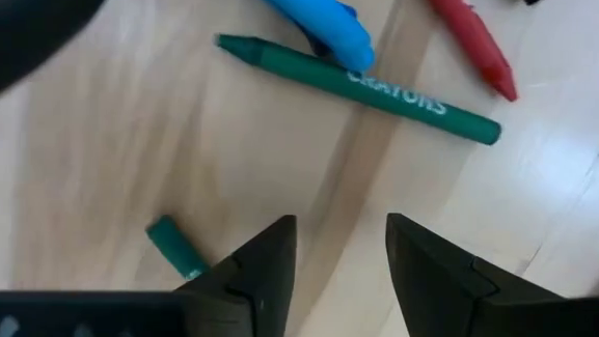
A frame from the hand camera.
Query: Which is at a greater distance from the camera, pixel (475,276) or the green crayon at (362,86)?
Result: green crayon at (362,86)
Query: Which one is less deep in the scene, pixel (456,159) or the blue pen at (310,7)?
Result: blue pen at (310,7)
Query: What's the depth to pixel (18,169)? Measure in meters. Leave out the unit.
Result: 0.102
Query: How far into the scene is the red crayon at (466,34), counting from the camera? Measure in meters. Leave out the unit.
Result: 0.095
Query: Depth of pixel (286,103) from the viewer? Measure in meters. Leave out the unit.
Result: 0.101
